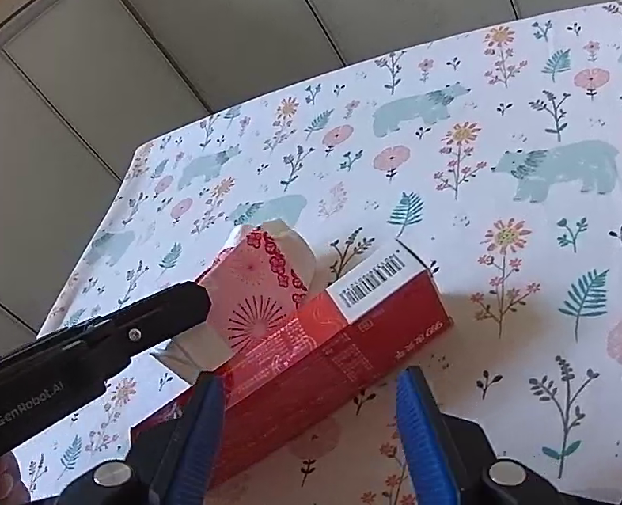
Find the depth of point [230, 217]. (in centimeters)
33.5cm
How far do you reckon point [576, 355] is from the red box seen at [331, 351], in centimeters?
9.2cm
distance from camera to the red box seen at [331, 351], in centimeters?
17.6cm
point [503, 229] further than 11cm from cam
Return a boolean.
true
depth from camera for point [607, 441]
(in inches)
5.2in
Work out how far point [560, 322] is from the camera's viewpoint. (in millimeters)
171mm
